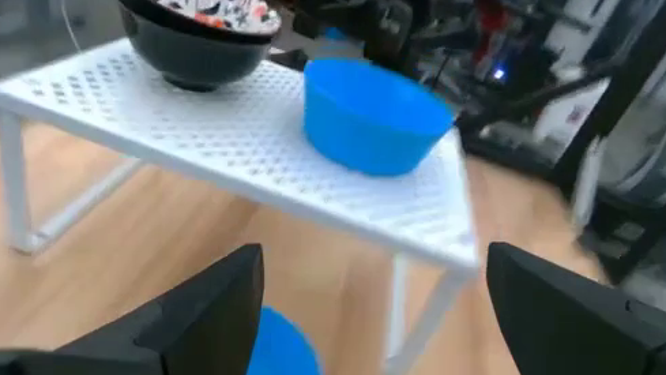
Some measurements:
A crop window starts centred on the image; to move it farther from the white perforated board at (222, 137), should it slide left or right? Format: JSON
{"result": "right"}
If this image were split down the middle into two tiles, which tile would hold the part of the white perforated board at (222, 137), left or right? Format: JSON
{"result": "left"}
